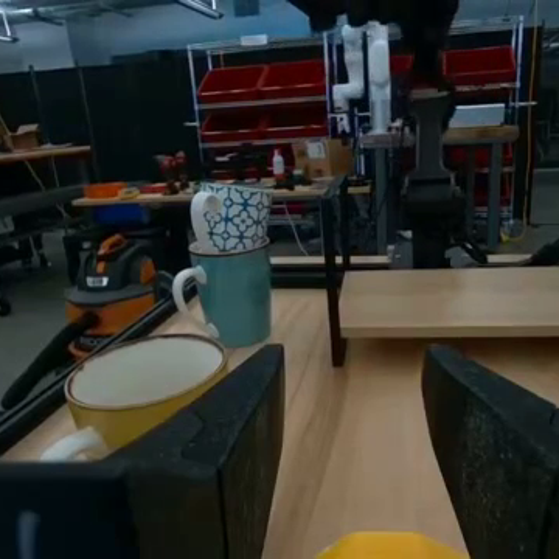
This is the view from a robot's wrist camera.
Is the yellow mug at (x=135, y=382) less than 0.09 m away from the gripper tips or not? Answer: No
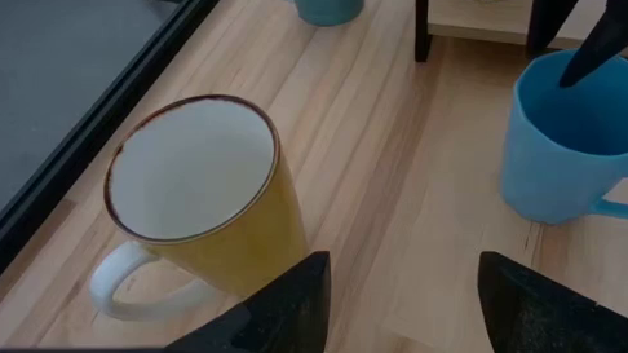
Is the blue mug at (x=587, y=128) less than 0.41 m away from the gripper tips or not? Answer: Yes
